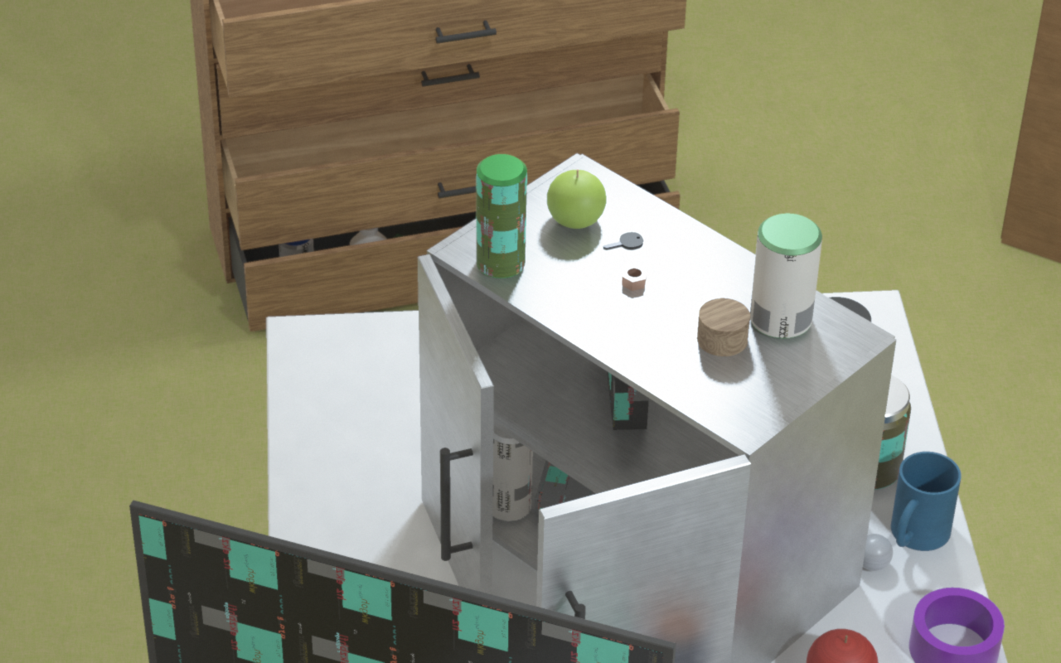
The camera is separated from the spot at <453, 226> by 4.64 m.
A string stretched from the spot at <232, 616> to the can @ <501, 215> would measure 0.53 m.
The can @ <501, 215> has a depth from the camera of 2.68 m.
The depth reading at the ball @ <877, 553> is 2.92 m.
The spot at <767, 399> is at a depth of 2.61 m.
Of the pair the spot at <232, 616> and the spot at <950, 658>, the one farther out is the spot at <950, 658>.
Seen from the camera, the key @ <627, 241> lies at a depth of 2.79 m.
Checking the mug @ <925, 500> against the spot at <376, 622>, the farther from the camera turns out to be the mug @ <925, 500>.
